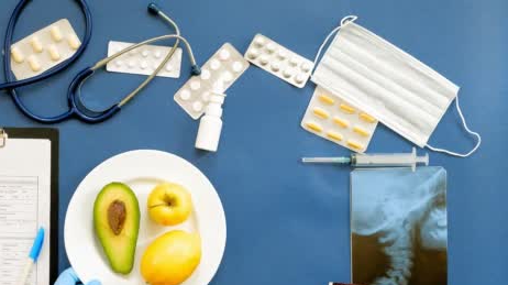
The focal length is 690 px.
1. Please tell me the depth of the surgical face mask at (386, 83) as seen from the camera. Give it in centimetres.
Somewhere near 90.1cm.
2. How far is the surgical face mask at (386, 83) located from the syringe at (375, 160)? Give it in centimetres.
~10.2cm
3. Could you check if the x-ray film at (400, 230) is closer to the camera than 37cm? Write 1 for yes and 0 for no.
0
